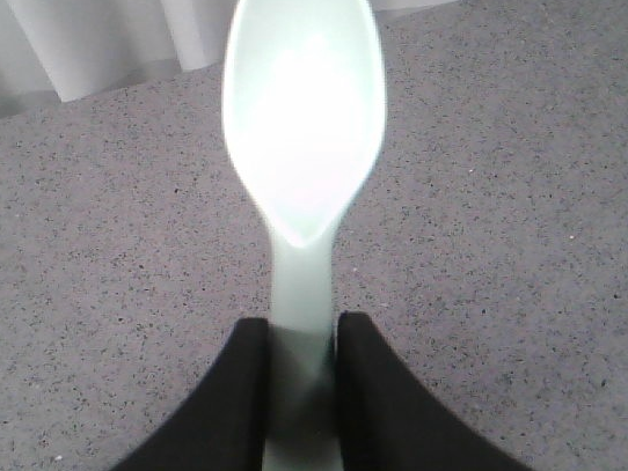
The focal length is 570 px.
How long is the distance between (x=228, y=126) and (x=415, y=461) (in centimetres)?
9.2

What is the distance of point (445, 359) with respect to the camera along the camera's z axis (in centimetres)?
42.5

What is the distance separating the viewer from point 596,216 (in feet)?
1.569

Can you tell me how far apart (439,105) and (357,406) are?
0.484m

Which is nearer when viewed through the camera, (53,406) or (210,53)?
(53,406)

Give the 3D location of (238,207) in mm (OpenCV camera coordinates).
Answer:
(-65, -24, 491)

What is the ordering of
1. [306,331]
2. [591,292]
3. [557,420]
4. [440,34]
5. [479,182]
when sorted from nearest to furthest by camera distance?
1. [306,331]
2. [557,420]
3. [591,292]
4. [479,182]
5. [440,34]

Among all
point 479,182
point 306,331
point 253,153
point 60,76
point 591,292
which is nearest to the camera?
point 306,331

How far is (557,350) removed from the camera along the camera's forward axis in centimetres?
42.6

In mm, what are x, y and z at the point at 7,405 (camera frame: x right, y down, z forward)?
(-220, 122, 417)

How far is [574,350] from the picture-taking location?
42.6 cm

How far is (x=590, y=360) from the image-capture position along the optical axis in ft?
1.384

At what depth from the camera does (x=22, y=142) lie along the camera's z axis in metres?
0.533

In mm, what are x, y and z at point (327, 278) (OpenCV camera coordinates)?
(3, 9, 117)

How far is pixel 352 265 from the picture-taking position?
0.463 meters

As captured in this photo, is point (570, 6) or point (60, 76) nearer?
point (60, 76)

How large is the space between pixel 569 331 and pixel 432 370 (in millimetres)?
106

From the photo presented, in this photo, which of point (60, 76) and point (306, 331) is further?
point (60, 76)

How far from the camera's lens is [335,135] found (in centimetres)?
14.2

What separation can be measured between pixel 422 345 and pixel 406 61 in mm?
290

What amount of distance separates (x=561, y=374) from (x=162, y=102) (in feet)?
1.364

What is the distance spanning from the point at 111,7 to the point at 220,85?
0.123 meters

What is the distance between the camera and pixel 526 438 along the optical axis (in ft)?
1.308
